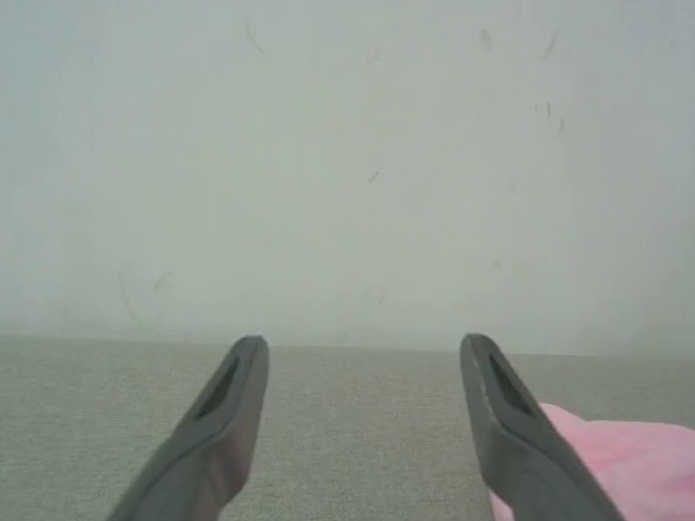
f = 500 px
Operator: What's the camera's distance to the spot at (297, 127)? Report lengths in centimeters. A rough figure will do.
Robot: Roughly 47 cm
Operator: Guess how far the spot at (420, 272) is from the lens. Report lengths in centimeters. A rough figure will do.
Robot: Roughly 54 cm
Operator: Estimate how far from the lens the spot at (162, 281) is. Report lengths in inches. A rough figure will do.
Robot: Roughly 21 in
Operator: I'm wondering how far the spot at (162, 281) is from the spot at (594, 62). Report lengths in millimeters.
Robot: Roughly 476 mm
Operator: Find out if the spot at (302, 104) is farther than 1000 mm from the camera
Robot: No
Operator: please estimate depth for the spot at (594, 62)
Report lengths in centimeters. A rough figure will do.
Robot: Roughly 46 cm
